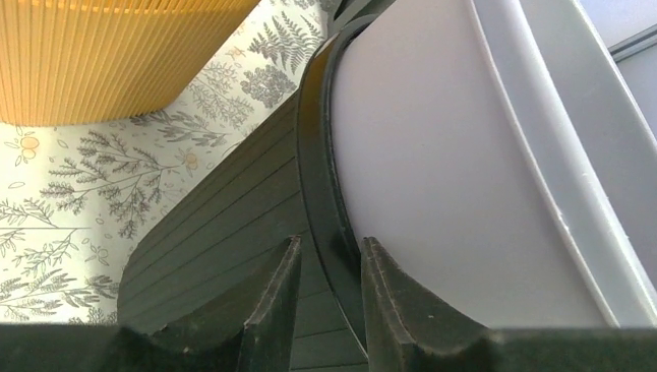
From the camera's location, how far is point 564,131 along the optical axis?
0.332 feet

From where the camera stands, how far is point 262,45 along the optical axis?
1.809ft

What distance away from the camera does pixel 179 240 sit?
0.903 feet

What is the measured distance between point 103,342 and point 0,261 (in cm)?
40.0

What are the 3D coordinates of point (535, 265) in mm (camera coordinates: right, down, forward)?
(53, 21, 111)

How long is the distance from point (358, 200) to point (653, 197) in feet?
0.614

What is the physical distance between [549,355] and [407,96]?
0.112 m

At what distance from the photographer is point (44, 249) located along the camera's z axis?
1.199ft

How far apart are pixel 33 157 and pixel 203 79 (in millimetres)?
186

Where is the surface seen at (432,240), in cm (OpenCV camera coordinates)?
(3.1, 1.6, 13.1)

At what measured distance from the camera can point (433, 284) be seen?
5.22 inches

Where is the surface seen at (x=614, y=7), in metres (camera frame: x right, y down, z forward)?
(0.500, -0.312, 0.747)

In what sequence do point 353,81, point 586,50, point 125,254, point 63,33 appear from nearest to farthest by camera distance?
point 353,81 < point 586,50 < point 63,33 < point 125,254

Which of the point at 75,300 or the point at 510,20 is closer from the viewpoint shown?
the point at 510,20

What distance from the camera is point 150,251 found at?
31.9cm

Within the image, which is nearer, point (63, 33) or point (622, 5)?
point (63, 33)

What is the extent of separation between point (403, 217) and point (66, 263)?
1.127 feet

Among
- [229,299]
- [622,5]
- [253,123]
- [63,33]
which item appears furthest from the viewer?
[622,5]

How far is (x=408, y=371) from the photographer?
5.7cm

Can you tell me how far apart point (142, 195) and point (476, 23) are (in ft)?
1.241

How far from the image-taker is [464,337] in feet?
0.228

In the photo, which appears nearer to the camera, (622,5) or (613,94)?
(613,94)

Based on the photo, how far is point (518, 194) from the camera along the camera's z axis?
0.364 ft
